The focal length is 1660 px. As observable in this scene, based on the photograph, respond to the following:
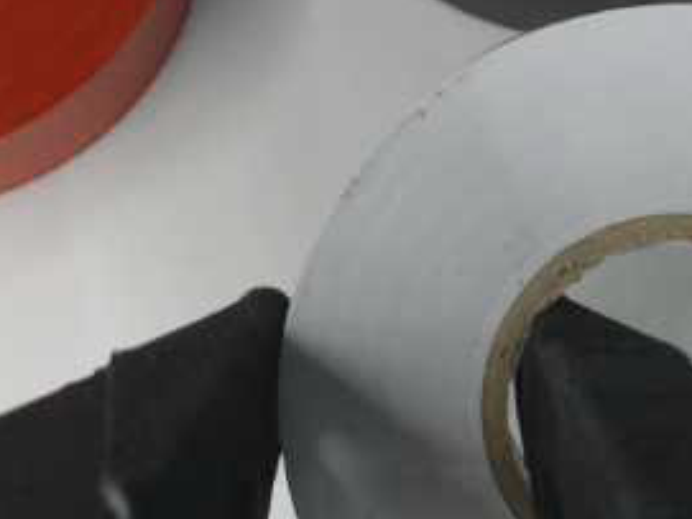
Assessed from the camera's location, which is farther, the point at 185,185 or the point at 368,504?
the point at 185,185

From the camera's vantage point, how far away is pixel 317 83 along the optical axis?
22.1 centimetres

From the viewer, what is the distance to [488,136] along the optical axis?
152mm

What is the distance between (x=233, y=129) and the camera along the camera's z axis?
0.718 feet

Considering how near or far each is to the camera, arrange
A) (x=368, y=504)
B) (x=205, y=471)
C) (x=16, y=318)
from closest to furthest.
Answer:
1. (x=205, y=471)
2. (x=368, y=504)
3. (x=16, y=318)

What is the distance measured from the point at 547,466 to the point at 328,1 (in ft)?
0.345

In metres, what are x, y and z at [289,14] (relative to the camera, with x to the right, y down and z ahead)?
(-0.007, -0.033, 0.223)

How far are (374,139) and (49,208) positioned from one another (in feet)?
0.141

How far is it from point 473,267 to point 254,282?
2.64 inches

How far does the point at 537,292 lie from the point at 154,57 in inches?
3.19

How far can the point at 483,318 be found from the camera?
0.150m

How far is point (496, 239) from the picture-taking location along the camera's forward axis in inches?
5.96

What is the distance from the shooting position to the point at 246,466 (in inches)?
5.25

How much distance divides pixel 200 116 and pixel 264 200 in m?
0.014

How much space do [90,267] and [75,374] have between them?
1.4 centimetres

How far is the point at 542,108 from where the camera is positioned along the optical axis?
0.500ft

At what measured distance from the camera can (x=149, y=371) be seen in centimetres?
12.4

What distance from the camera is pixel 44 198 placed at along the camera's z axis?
8.51 inches

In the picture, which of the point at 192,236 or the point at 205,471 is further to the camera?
the point at 192,236

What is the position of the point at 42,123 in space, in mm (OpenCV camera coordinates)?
(-36, -16, 200)

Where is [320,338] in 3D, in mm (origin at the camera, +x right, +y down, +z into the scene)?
(-2, 7, 150)

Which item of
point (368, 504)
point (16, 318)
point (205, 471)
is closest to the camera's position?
point (205, 471)
